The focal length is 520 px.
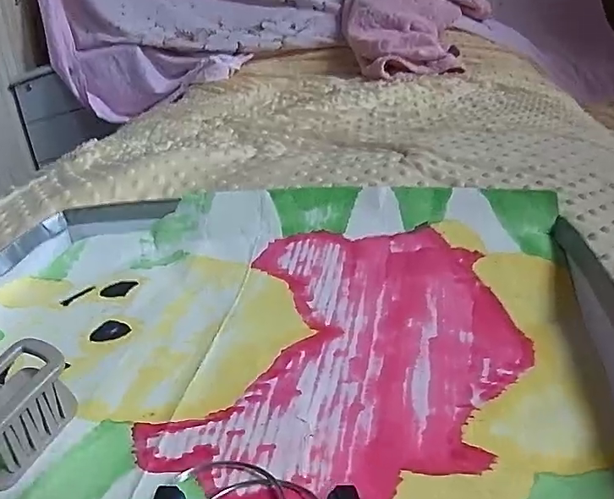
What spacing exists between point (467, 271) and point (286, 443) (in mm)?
150

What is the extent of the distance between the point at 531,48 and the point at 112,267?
1171 millimetres

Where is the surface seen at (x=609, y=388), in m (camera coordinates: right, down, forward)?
(0.132, 0.051, 0.191)

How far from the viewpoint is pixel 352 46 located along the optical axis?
110.9 centimetres

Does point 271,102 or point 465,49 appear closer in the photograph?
point 271,102

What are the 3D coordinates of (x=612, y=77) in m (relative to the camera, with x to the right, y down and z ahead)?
(0.798, -0.495, 1.148)

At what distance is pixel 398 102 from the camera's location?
2.493 feet

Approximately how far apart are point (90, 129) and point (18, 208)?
98.4cm

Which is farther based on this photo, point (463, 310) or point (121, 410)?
point (463, 310)

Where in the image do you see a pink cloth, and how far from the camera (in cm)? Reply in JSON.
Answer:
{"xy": [411, 24], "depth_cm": 104.8}

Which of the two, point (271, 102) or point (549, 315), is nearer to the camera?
point (549, 315)

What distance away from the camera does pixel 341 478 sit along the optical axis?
6.45 inches

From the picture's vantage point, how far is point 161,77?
123.3cm

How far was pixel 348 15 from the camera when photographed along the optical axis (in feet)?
3.81

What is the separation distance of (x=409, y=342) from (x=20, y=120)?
1.48m

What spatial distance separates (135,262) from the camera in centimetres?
32.6

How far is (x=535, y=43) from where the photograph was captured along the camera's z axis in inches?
49.87

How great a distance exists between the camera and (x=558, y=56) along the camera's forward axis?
3.981 feet
